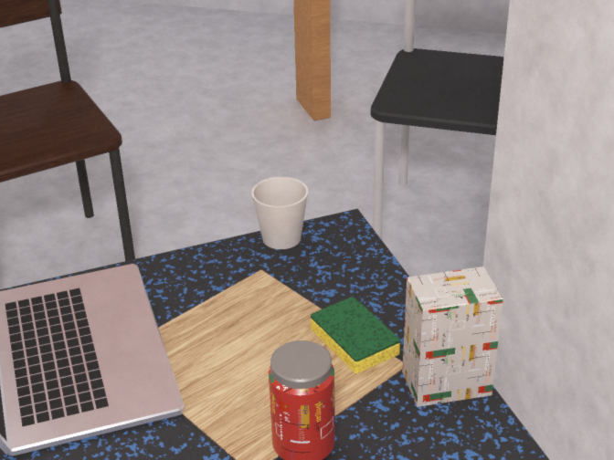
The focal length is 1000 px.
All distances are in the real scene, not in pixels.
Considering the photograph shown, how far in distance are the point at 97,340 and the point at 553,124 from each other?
2.478 feet

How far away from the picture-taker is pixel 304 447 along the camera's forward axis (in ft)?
3.924

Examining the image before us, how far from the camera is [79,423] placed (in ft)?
4.153

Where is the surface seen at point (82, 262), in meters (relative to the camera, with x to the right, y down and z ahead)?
(-0.651, 0.094, 2.885)

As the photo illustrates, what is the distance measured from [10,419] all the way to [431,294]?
55.9 centimetres

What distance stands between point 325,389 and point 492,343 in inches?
9.41

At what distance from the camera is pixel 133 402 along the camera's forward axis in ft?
4.246

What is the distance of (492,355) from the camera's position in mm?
1274

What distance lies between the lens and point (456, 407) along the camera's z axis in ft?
4.261

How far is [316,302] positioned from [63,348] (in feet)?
1.215

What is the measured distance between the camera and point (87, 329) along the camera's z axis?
4.640 feet

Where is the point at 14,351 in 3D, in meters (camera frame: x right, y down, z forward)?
(-0.407, 0.170, 1.378)

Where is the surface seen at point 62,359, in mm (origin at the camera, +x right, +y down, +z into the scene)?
(-335, 178, 1364)

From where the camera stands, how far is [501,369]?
1903 millimetres

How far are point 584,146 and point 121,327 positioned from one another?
0.719 meters

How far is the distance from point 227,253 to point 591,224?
1.828 feet

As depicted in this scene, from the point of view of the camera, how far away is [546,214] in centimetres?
162.0

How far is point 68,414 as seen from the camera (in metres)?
1.277
